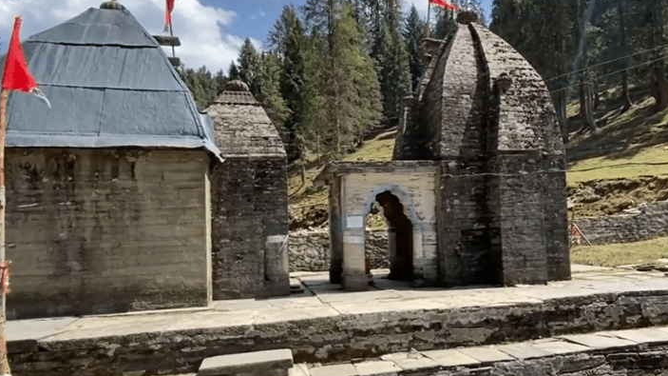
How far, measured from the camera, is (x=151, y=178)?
29.2ft

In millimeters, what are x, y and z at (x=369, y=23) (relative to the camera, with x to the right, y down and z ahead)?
(4131, -18290, 52647)

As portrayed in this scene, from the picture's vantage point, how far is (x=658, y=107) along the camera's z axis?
3099 cm

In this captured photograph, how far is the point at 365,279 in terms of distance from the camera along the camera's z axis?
10.4m

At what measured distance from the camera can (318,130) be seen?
30223 millimetres

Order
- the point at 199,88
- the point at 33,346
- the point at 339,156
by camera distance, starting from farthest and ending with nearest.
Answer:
the point at 199,88
the point at 339,156
the point at 33,346

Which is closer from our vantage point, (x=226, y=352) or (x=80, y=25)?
(x=226, y=352)

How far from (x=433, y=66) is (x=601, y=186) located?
13229 millimetres

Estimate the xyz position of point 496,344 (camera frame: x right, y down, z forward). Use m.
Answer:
(2.75, 2.62, 7.40)

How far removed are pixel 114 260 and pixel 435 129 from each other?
25.0 ft

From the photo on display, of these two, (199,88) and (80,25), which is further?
(199,88)

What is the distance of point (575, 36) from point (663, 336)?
30.7 m

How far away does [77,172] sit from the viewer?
28.7ft

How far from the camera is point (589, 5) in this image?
106ft

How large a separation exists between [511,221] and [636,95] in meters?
38.8

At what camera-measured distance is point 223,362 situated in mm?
5930

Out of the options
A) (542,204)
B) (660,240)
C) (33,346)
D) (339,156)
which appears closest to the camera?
(33,346)

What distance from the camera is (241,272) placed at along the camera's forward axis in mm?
9799

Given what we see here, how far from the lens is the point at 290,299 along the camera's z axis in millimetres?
9331

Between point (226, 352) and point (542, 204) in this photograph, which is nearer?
point (226, 352)

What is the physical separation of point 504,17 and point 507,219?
28963mm

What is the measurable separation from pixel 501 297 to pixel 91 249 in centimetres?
748

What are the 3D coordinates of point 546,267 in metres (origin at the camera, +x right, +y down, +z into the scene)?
(4.96, 1.85, 10.23)
